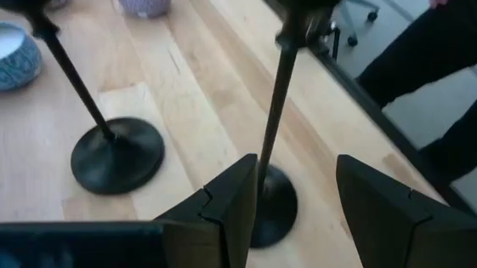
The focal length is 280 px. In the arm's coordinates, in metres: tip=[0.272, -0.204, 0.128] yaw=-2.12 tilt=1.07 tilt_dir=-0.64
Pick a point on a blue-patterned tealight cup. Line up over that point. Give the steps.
Blue-patterned tealight cup: pixel (20, 59)
Where the gripper would land: (258, 259)
Gap right in the picture ≈ -0.231 m
Gap up in the picture ≈ 0.148 m
Picture right, in the arm's axes = (cos(yaw), sin(yaw)) = (cos(-2.12), sin(-2.12)) = (-0.522, -0.853)
Picture up, in the arm's axes = (-sin(yaw), cos(yaw)) = (0.853, -0.522)
Move = gap right × picture right + gap up × picture up = -0.231 × (-0.522, -0.853) + 0.148 × (0.853, -0.522) = (0.247, 0.120) m
New position = tip + move = (0.272, -0.204) + (0.247, 0.120) = (0.519, -0.084) m
Distance to move = √(0.247² + 0.120²) = 0.275 m
Already lined up (within 0.02 m)? 0.275 ≥ 0.02, so no
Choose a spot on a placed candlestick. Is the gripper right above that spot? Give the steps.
Placed candlestick: pixel (116, 156)
Where the gripper would land: (258, 259)
Gap right in the picture ≈ -0.121 m
Gap up in the picture ≈ 0.064 m
Picture right, in the arm's axes = (cos(yaw), sin(yaw)) = (cos(-2.12), sin(-2.12)) = (-0.522, -0.853)
Picture up, in the arm's axes = (-sin(yaw), cos(yaw)) = (0.853, -0.522)
Move = gap right × picture right + gap up × picture up = -0.121 × (-0.522, -0.853) + 0.064 × (0.853, -0.522) = (0.118, 0.070) m
New position = tip + move = (0.272, -0.204) + (0.118, 0.070) = (0.390, -0.134) m
Distance to move = √(0.118² + 0.070²) = 0.137 m
Lined up (within 0.02 m)? 0.137 ≥ 0.02, so no
